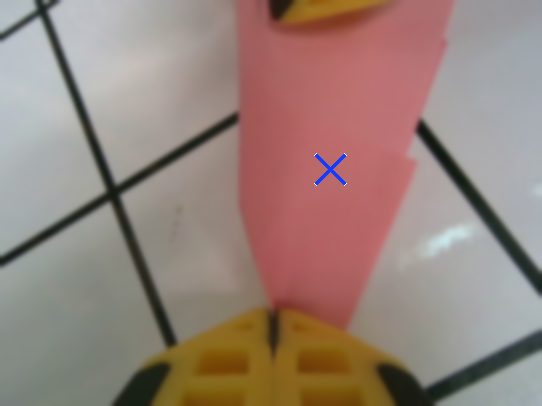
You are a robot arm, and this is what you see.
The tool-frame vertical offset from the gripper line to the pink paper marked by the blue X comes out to four centimetres up.
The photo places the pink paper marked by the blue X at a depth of ten centimetres.
